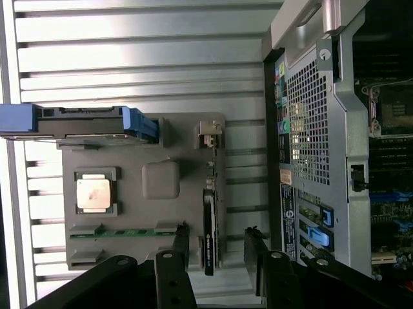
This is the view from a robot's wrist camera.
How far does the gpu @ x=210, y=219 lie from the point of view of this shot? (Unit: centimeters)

27.1 cm, roughly.

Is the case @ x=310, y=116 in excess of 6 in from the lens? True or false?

true

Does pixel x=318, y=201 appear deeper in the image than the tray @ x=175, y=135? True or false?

false

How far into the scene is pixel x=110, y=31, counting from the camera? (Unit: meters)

Close to 0.342 m.

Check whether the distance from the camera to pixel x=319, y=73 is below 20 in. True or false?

true

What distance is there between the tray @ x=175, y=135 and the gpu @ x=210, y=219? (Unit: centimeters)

Looks like 12.8 cm.

